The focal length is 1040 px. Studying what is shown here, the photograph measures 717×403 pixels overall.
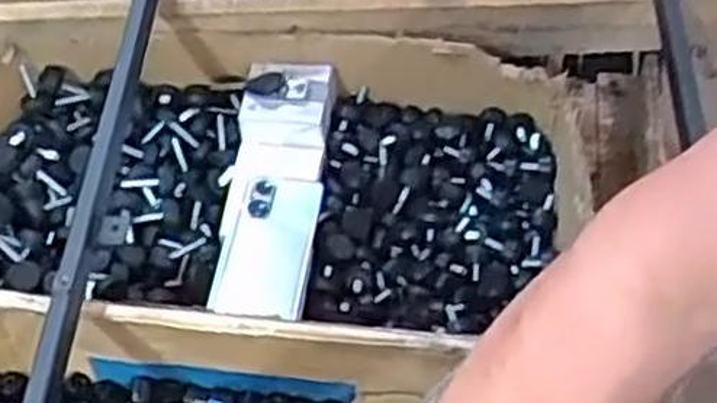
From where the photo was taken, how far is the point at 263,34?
1025 millimetres

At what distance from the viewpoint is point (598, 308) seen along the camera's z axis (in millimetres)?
498

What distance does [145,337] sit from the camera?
32.02 inches

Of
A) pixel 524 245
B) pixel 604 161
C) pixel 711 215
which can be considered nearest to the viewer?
pixel 711 215

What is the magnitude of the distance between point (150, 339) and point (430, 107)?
0.40 meters

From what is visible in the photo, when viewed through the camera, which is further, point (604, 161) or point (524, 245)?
point (604, 161)

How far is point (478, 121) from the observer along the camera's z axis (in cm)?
105.1

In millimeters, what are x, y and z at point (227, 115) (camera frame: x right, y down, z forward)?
(-135, -89, 1065)

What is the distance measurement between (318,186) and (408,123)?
4.83 inches

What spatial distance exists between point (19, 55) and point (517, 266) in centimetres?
54.6

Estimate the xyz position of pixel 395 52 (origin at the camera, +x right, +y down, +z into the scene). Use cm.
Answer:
(3.7, -14.7, 102.3)

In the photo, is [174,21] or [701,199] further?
[174,21]

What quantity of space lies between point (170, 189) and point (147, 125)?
79 millimetres

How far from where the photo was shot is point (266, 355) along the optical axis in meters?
0.81

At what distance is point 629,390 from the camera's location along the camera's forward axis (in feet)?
1.67

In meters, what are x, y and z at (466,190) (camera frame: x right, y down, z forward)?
(0.105, -0.011, 1.011)

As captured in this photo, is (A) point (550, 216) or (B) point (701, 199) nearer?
(B) point (701, 199)

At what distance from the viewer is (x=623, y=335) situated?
1.632ft

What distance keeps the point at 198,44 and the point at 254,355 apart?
365mm

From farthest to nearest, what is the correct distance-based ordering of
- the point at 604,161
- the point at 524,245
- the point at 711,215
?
the point at 604,161 → the point at 524,245 → the point at 711,215

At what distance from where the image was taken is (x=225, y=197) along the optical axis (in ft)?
3.30

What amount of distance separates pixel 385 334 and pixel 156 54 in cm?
45.1

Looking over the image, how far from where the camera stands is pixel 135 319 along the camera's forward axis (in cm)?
79.5
